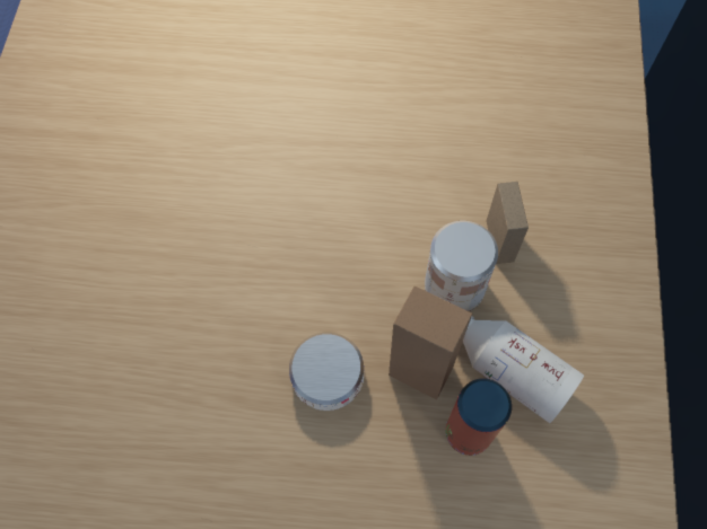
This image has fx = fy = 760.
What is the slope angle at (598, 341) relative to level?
0°

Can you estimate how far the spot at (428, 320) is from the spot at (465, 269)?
12 centimeters

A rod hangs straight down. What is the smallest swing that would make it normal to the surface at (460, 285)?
89°

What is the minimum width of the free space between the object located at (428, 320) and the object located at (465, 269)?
5 centimeters

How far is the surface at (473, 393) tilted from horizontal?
1°

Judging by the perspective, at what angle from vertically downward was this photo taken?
24°

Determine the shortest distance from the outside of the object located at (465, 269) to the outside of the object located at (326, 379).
11 centimeters

